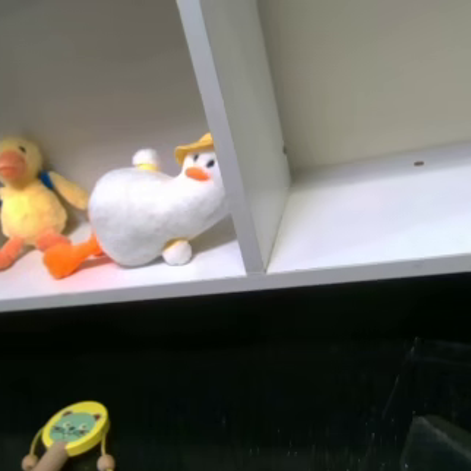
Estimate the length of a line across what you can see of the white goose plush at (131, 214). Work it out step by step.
Physical size ≈ 7.6 cm
Endpoints: (120, 168), (144, 263)
Size in pixels = √((144 − 120)² + (263 − 168)²) = 98 px
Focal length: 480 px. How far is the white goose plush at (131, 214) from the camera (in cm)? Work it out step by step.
Depth = focal length × physical size / size in pixels = 480 × 7.6 / 98 = 37.2 cm
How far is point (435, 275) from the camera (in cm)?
30.1
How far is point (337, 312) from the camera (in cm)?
40.4
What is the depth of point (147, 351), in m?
0.432
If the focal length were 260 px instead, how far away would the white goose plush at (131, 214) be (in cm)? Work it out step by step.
Depth = focal length × physical size / size in pixels = 260 × 7.6 / 98 = 20.2 cm
